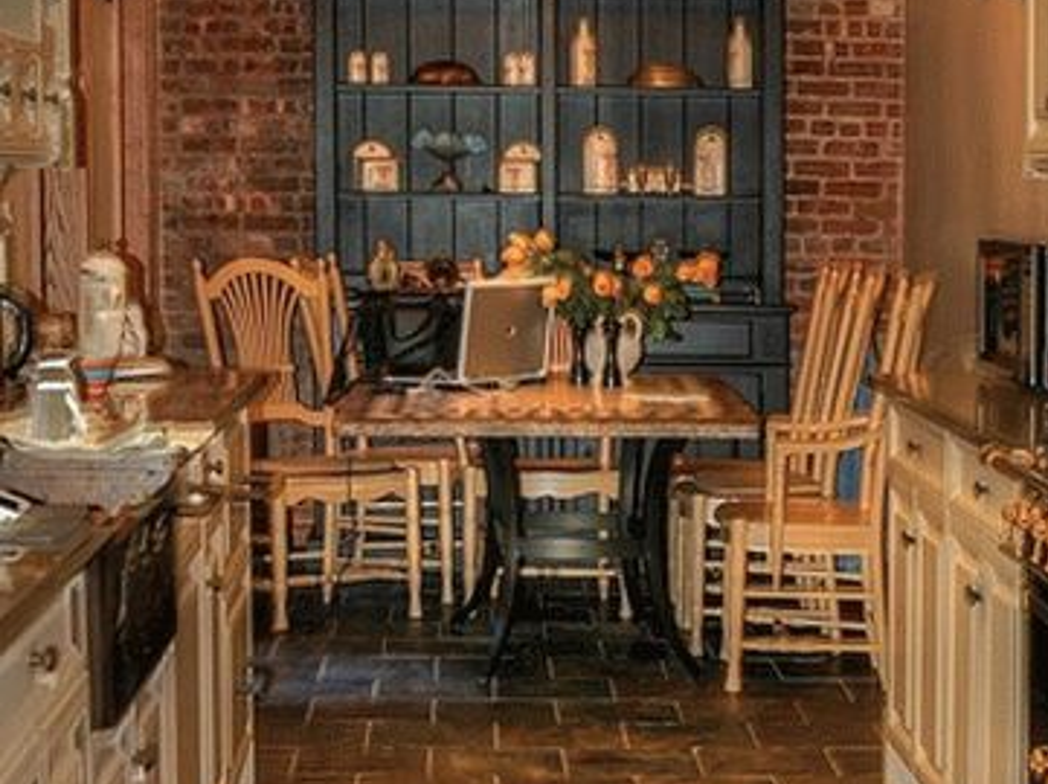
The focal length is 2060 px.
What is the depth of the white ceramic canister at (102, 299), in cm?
448.0
